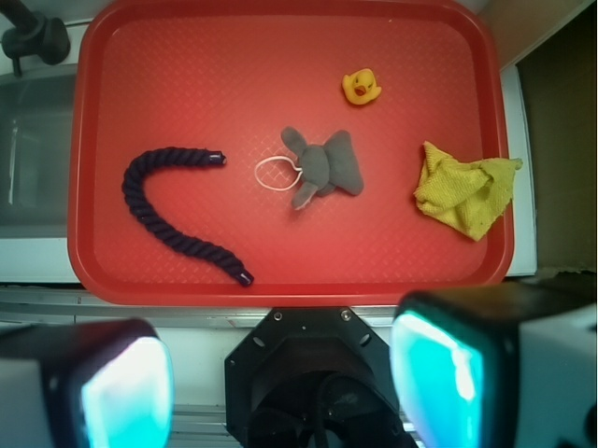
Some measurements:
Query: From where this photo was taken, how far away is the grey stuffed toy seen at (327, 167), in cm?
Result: 27.1 cm
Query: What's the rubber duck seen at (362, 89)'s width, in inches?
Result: 1.3 in
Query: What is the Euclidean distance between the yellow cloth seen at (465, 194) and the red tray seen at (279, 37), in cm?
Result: 23.1 cm
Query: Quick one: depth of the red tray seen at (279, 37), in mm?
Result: 293 mm
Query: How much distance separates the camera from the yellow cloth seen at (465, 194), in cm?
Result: 27.5 cm
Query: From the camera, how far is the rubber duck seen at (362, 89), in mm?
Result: 286 mm
